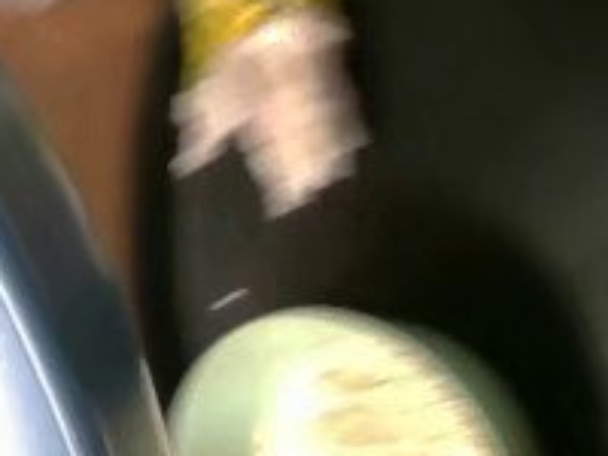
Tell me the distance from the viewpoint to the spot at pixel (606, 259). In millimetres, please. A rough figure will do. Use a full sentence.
From the lens, the spot at pixel (606, 259) is about 293 millimetres away.
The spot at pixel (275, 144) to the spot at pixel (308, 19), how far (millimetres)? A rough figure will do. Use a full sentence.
The direct distance between the spot at pixel (275, 144) and the spot at pixel (308, 19) works out to 42 millimetres.
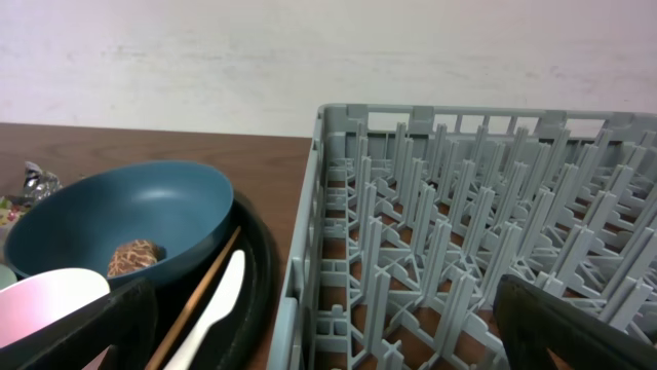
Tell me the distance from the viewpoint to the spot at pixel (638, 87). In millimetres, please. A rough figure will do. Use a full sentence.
From the lens, the spot at pixel (638, 87) is about 529 millimetres away.
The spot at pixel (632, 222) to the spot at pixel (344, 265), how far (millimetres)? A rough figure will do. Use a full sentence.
The direct distance between the spot at pixel (632, 222) and the spot at pixel (344, 265) works out to 349 millimetres.
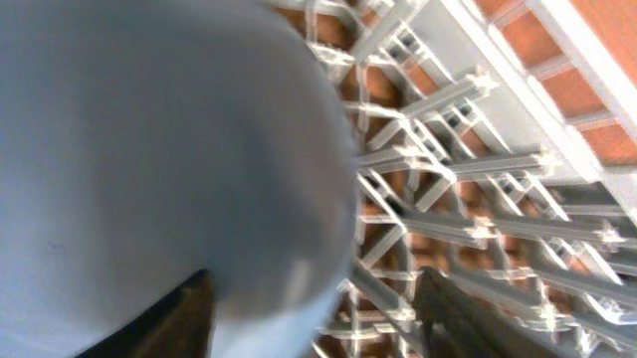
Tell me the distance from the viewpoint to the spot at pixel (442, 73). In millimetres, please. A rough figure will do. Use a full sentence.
From the lens, the spot at pixel (442, 73) is about 238 millimetres away.
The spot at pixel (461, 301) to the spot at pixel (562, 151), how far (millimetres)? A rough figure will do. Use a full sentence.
The direct distance between the spot at pixel (461, 301) and the spot at pixel (562, 151) works out to 187 millimetres.
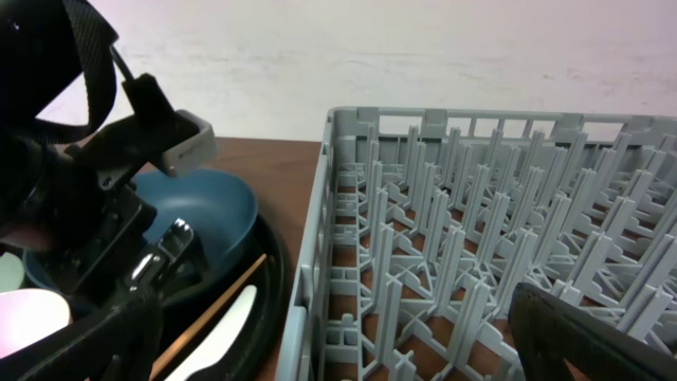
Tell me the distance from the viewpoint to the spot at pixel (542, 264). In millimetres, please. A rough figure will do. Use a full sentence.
From the lens, the spot at pixel (542, 264) is about 323 millimetres away.
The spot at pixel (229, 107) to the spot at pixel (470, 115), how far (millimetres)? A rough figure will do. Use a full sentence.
The direct distance between the spot at pixel (229, 107) and the spot at pixel (470, 115) works out to 403 millimetres.
